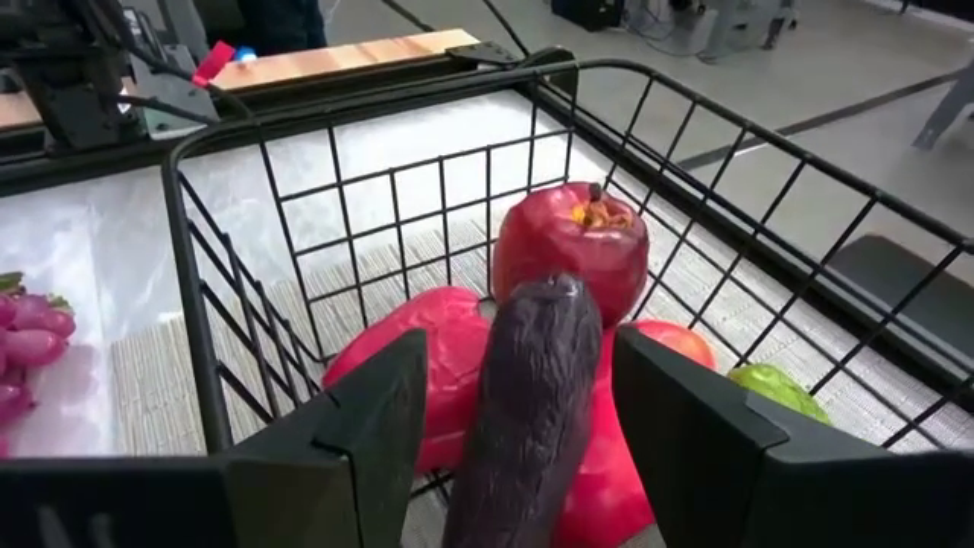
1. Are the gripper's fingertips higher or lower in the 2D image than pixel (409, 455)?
In the 2D image, the gripper's fingertips appear higher than pixel (409, 455).
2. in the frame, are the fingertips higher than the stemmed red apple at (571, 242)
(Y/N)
N.
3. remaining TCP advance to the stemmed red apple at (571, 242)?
It's 10.7 cm.
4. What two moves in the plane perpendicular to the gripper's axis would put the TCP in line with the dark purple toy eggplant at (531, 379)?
You'd move 0.4 cm to the right and 2.7 cm down.
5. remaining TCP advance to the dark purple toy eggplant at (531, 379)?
It's 3.4 cm.
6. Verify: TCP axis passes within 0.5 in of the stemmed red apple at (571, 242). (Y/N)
N.
